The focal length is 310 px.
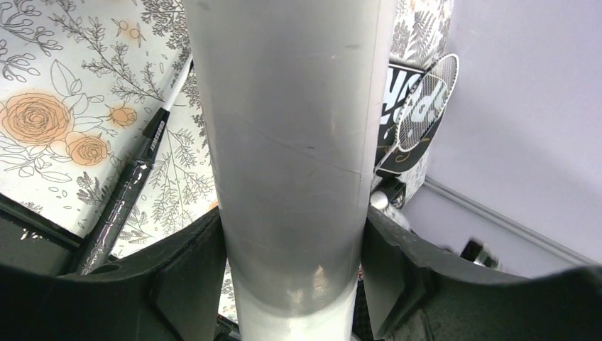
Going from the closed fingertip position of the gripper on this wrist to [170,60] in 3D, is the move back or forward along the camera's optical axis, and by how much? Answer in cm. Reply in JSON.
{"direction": "forward", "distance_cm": 11.2}

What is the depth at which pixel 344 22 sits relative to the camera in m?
0.071

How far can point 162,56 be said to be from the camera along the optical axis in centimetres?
25.4

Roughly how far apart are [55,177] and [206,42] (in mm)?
240

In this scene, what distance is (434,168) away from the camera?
1.018m

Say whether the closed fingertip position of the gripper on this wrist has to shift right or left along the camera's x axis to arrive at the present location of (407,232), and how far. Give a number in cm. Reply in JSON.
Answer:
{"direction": "right", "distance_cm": 3.8}

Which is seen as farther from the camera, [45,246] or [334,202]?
[45,246]

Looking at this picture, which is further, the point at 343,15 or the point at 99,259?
the point at 99,259

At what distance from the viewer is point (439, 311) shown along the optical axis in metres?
0.066

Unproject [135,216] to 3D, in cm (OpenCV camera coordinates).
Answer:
(-17.0, 4.3, 30.9)

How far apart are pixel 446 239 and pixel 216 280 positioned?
3.269ft

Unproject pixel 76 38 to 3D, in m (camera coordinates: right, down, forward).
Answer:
(-0.157, -0.093, 0.209)

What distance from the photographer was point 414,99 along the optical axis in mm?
634

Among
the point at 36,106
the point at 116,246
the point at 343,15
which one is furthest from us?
the point at 116,246

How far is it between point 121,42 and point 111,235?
16.4cm

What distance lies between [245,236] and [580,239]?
1013mm

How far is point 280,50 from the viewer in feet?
0.233

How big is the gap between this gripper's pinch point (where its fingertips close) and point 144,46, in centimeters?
19.5

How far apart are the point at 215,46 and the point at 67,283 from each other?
0.192ft

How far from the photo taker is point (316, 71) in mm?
74

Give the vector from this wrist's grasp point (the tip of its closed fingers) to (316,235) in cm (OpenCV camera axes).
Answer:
(0.7, 0.1, -5.0)

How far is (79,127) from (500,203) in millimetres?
1024

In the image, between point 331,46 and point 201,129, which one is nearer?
point 331,46

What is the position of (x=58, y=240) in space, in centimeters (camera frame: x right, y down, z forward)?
(-21.3, 5.8, 26.3)

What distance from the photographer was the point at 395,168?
0.725 m

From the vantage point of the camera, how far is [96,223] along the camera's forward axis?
0.909ft

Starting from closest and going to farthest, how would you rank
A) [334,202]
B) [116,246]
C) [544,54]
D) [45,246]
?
[334,202], [45,246], [116,246], [544,54]
